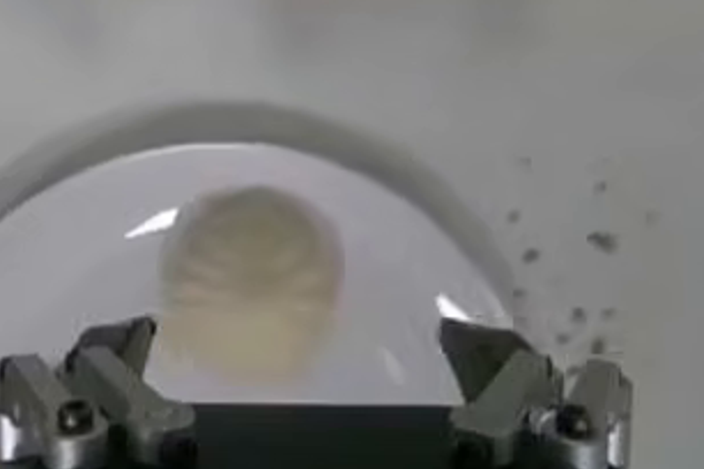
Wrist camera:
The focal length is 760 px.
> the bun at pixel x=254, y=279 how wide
3.2 inches.
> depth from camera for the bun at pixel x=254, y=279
13.6 inches.
